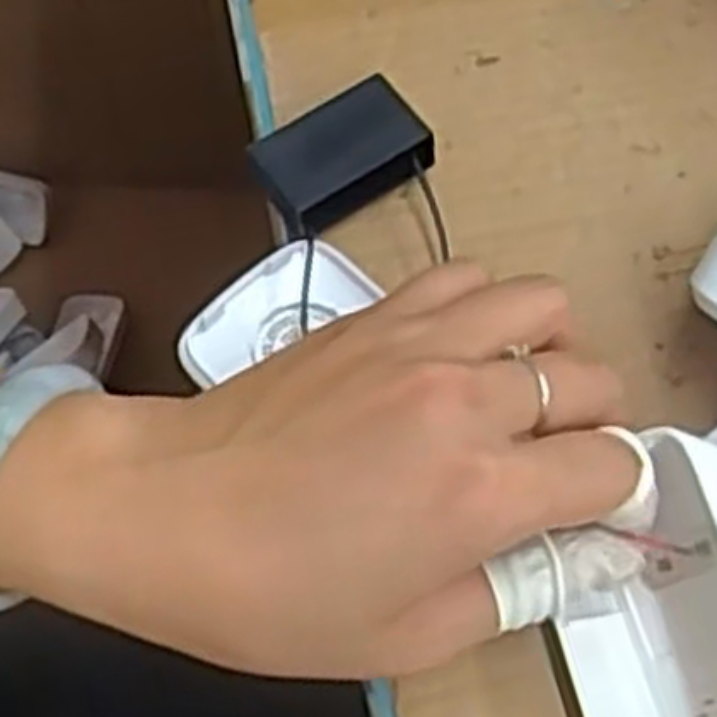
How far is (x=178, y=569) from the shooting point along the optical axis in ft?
0.93

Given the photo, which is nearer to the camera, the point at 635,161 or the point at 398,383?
the point at 398,383

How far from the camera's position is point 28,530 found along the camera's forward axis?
11.50 inches

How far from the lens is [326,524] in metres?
0.28

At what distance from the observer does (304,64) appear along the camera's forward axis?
0.40 meters

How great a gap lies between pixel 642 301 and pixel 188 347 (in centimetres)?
13.4

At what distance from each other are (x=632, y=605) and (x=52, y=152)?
3.049ft

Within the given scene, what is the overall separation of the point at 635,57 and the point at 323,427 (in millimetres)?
191

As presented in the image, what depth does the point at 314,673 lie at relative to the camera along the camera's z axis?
29.8cm

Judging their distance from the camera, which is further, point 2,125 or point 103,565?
point 2,125

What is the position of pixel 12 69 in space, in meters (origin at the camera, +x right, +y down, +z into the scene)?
(-0.291, -0.243, 1.065)

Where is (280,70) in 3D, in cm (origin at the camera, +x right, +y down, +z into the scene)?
(-2.5, -9.1, 40.0)

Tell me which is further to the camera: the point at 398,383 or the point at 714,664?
the point at 714,664

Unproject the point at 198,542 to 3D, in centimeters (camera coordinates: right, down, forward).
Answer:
(-3.5, 4.0, 28.1)

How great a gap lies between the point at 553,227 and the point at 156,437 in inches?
5.90

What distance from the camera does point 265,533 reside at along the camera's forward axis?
27.9 cm

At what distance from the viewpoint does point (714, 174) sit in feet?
1.29

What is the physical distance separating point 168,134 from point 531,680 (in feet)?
2.93

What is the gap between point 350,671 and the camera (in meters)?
0.30

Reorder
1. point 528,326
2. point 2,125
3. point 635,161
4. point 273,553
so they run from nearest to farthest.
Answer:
point 273,553
point 528,326
point 635,161
point 2,125

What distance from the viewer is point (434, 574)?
282 mm

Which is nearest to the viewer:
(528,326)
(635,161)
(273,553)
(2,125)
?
(273,553)
